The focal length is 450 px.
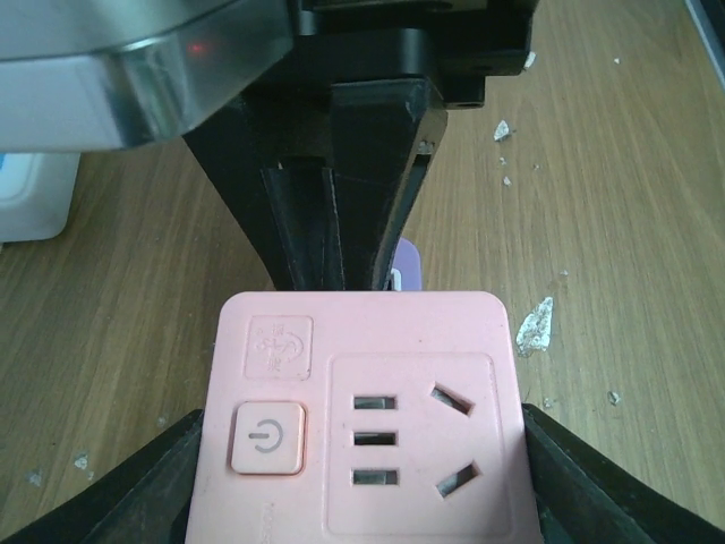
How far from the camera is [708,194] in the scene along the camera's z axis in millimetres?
228

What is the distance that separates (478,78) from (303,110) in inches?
1.97

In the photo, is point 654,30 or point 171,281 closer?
point 171,281

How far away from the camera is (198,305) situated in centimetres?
18.5

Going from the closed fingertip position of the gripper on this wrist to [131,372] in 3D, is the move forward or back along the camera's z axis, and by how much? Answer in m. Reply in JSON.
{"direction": "forward", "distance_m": 0.076}

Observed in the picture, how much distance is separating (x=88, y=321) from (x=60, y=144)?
157mm

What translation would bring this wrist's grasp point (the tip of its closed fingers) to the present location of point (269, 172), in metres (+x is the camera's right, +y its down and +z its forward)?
(-0.023, -0.060, 0.014)

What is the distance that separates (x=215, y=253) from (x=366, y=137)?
123 millimetres

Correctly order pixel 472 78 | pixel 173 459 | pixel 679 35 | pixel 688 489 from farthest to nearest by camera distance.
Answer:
pixel 679 35 → pixel 688 489 → pixel 472 78 → pixel 173 459

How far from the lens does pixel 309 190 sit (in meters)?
0.128

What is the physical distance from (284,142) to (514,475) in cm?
9.3

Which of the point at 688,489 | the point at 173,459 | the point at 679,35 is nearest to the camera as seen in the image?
the point at 173,459

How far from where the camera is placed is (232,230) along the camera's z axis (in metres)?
0.203

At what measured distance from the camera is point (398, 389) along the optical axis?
8.3cm

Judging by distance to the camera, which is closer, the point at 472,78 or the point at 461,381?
the point at 461,381

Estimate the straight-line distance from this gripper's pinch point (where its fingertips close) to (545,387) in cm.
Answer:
11.0

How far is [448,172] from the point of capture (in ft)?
0.737

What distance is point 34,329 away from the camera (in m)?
0.176

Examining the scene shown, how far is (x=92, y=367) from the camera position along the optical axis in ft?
0.561

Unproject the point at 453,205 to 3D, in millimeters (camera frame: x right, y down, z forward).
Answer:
(45, -34, 216)

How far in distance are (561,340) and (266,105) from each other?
15.0 cm

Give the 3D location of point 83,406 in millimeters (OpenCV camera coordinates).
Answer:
(-104, 48, 164)

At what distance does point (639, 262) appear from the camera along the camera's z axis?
0.678 feet

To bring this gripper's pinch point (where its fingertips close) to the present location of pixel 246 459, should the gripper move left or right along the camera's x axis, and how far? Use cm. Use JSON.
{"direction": "left", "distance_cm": 1.9}

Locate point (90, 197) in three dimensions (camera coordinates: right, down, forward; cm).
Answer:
(-12.7, -3.7, 20.6)

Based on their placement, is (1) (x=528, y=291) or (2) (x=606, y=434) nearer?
(2) (x=606, y=434)

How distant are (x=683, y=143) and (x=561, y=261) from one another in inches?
4.58
